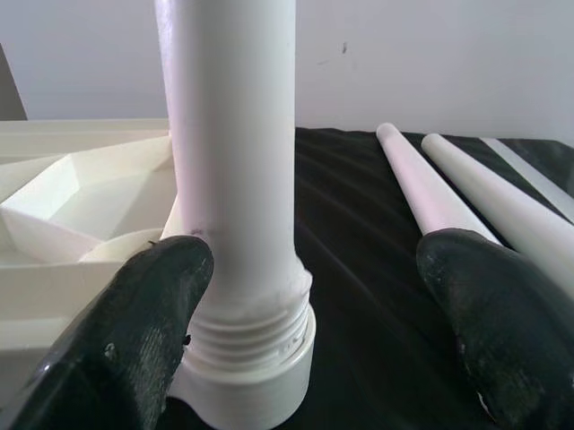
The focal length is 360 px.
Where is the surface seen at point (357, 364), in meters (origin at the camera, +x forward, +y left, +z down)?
(0.179, -0.035, 0.077)

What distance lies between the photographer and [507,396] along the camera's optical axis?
0.066m

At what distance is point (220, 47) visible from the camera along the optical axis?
93 millimetres

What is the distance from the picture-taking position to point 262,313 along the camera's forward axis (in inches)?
4.81

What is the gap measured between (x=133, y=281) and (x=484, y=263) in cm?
7.2

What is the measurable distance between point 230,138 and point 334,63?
454mm

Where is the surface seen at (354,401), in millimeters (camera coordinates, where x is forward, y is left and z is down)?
(161, -30, 86)

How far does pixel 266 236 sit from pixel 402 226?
8.59 inches

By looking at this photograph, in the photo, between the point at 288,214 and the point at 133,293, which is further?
the point at 288,214

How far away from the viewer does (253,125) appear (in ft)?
0.338

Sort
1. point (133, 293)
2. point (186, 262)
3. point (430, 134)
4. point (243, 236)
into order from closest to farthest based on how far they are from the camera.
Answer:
point (133, 293), point (186, 262), point (243, 236), point (430, 134)

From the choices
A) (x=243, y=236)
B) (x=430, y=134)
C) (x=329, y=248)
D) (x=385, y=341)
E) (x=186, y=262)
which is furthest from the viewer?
(x=430, y=134)

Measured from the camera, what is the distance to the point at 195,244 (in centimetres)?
9.5

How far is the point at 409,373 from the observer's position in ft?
0.568

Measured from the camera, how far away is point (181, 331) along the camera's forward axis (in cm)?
7.8

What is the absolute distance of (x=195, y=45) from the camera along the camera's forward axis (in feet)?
0.305

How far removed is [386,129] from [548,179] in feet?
0.712

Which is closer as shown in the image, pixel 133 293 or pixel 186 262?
pixel 133 293

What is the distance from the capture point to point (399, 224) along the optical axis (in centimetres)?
31.3

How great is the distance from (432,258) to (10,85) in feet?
2.441

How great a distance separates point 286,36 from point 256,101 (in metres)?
0.021

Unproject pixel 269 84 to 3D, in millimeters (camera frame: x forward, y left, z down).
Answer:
(102, 5, -35)

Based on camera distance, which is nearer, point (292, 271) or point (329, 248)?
point (292, 271)
